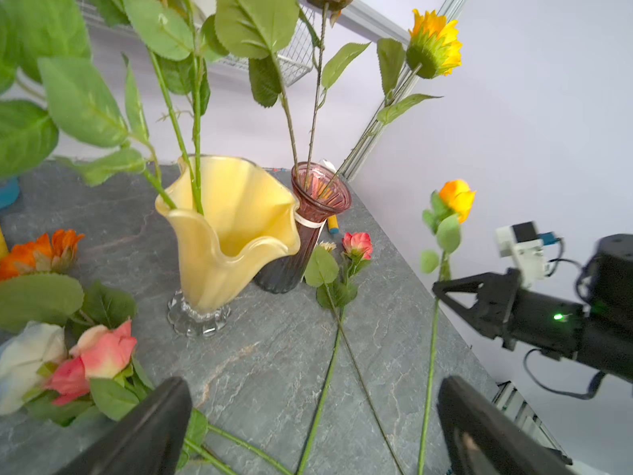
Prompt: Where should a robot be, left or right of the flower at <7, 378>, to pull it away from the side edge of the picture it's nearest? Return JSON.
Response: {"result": "right"}

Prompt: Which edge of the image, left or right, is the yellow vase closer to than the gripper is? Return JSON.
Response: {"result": "left"}

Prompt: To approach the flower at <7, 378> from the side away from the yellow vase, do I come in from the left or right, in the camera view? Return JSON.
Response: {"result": "left"}

